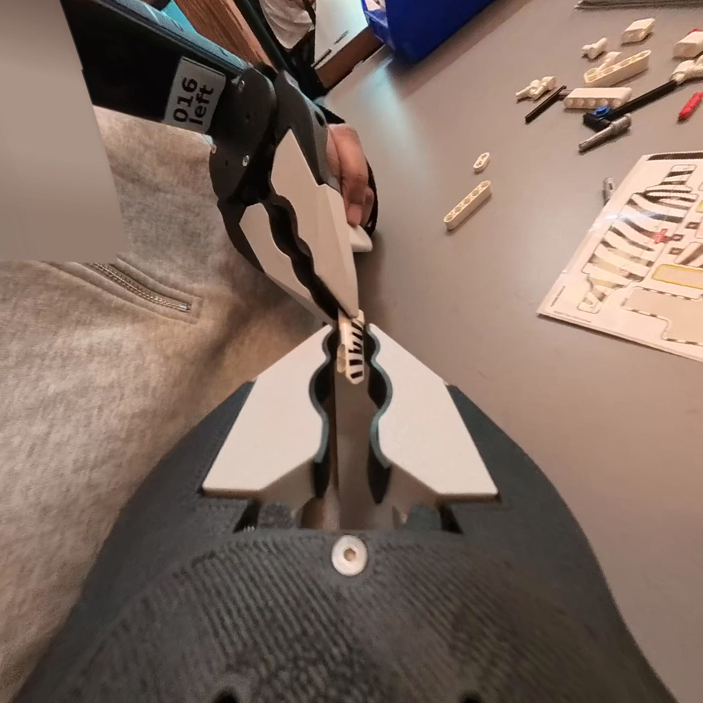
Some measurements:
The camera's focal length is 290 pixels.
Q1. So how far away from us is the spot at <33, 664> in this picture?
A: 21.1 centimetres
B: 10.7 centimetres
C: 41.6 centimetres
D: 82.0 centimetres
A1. B

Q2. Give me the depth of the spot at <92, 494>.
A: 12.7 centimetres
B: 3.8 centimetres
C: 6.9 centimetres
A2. A

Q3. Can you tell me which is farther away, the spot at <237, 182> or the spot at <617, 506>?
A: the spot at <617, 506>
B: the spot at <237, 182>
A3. B

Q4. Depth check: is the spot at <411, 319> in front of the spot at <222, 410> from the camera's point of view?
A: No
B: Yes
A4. A

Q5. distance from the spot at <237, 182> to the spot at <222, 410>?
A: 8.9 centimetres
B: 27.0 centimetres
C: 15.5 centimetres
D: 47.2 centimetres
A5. C

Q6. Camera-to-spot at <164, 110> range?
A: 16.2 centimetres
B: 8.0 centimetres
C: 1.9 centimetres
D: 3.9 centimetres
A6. A

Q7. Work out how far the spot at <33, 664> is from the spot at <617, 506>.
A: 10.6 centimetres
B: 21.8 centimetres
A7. B

